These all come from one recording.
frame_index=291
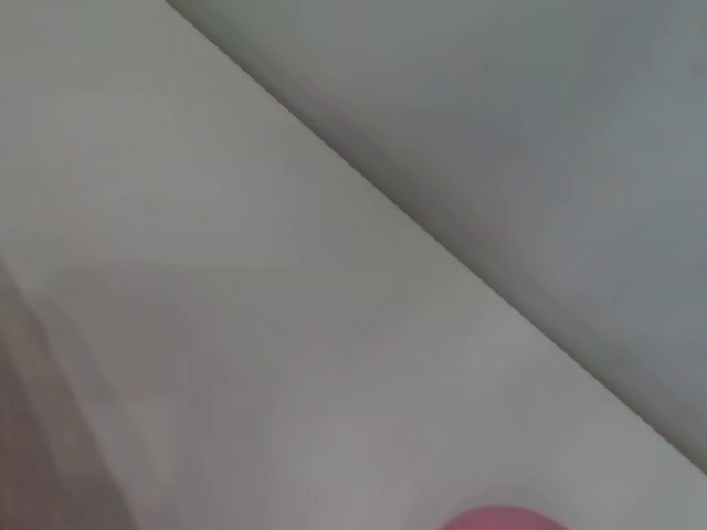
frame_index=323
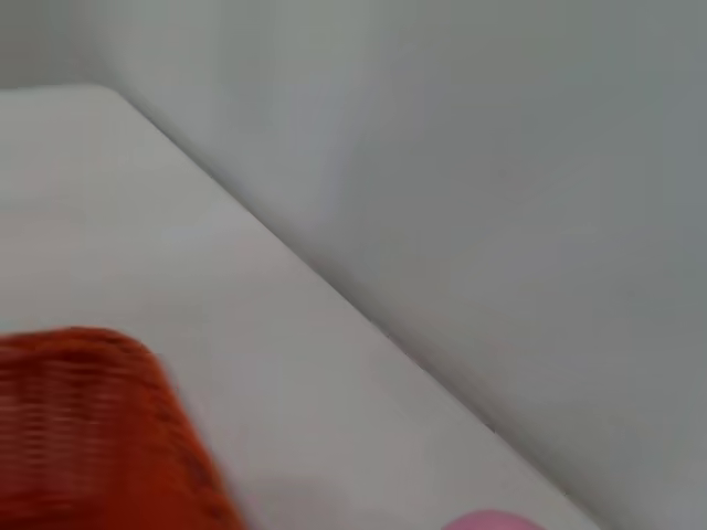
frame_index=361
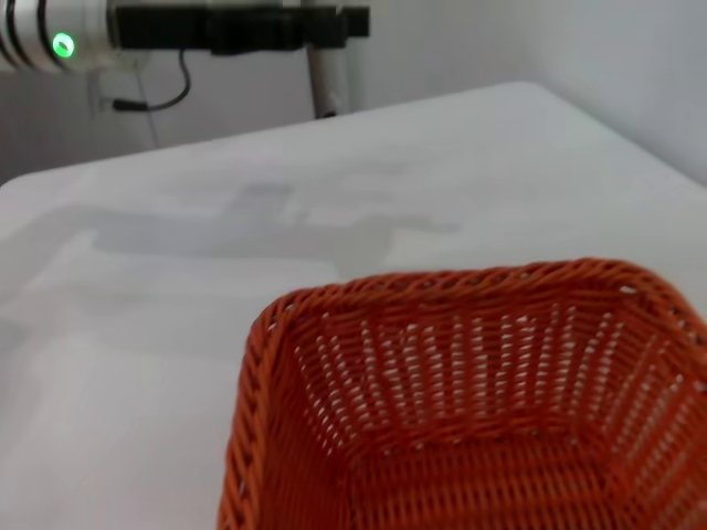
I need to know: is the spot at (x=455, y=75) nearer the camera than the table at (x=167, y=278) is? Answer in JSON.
{"result": false}

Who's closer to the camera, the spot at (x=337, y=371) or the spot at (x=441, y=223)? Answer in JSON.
{"result": "spot at (x=337, y=371)"}

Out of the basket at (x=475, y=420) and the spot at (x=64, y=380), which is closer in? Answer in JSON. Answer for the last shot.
{"result": "basket at (x=475, y=420)"}

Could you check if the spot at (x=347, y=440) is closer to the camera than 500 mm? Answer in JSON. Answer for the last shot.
{"result": true}

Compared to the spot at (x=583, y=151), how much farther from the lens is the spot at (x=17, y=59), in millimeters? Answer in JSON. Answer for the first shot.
{"result_mm": 81}

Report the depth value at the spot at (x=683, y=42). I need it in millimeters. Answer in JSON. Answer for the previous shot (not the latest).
{"result_mm": 297}

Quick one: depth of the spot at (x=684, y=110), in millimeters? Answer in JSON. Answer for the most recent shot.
{"result_mm": 617}

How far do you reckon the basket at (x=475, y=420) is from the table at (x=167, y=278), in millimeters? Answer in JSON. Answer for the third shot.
{"result_mm": 325}

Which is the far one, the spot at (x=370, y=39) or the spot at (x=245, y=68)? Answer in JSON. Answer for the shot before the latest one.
{"result": "spot at (x=245, y=68)"}

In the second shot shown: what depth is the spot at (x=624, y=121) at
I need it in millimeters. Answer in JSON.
{"result_mm": 326}

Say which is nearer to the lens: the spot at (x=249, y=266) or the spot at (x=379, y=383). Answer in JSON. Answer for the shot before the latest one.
{"result": "spot at (x=379, y=383)"}

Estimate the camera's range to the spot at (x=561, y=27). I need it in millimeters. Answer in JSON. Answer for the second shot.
{"result_mm": 339}

